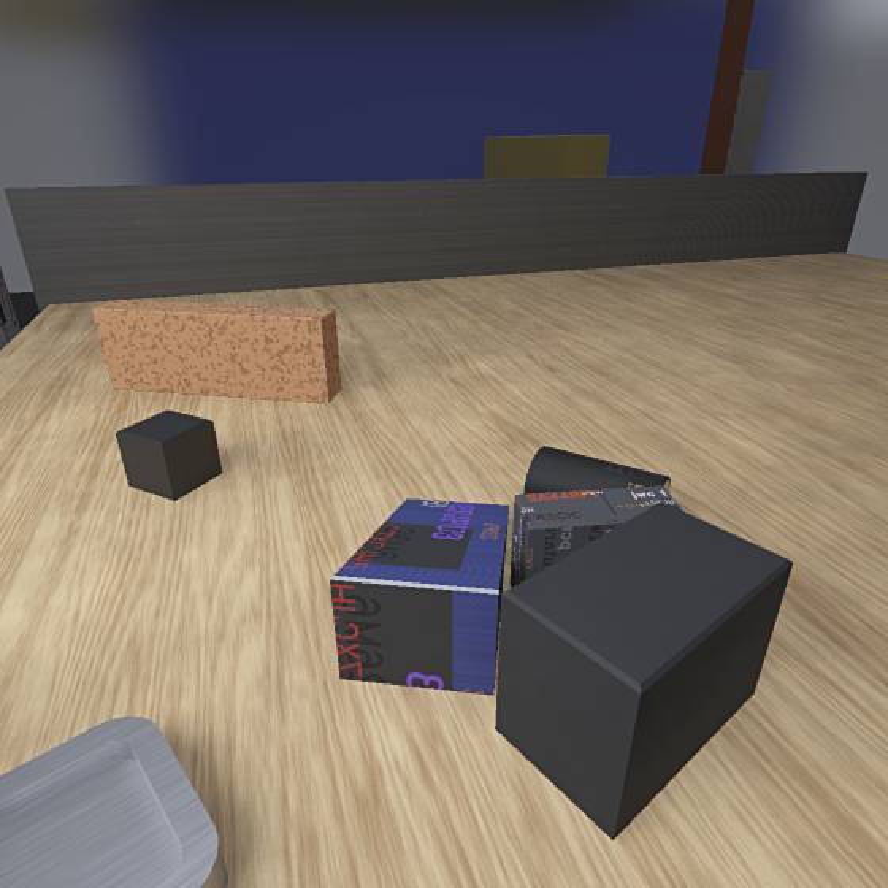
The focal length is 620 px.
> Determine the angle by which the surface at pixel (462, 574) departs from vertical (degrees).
71
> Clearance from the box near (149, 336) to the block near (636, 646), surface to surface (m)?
0.275
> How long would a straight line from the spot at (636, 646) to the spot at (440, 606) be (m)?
0.065
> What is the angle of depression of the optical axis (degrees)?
26
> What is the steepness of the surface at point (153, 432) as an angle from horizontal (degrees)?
2
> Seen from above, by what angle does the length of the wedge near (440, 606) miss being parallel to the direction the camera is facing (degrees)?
8
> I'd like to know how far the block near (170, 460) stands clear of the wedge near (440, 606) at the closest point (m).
0.108
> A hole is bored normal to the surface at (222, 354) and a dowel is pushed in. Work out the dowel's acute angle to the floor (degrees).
0
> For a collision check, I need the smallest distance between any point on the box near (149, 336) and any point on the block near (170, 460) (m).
0.101
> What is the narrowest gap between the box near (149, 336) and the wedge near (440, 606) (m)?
0.145
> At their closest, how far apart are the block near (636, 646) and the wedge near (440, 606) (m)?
0.011
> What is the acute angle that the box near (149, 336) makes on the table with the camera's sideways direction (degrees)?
10
